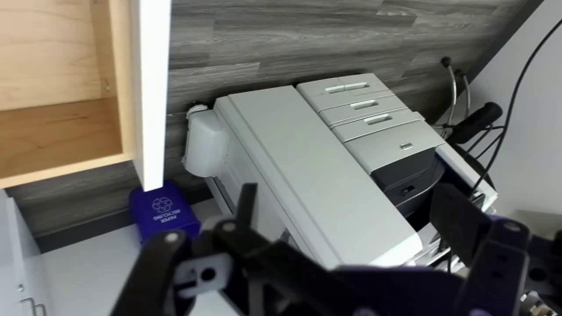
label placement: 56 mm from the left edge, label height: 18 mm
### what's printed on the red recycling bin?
the bin is blue, with a recycling symbol on it

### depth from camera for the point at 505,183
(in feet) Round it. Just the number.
9

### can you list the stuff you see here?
a blue recycling bin, an open wooden shelf, a large pale grey unit, some cables, a grey wood-look surface and black gripper parts.

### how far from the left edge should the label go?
56 mm

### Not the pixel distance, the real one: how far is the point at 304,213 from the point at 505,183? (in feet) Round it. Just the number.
9

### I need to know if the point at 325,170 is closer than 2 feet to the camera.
No

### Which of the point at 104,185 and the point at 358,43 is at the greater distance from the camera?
point at 358,43

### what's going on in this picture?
a tilted view of a room shows a big pale grey unit with drawer-like fronts against a grey wood-look surface, with a blue recycling bin and an open wooden shelf nearby and black gripper parts in front.

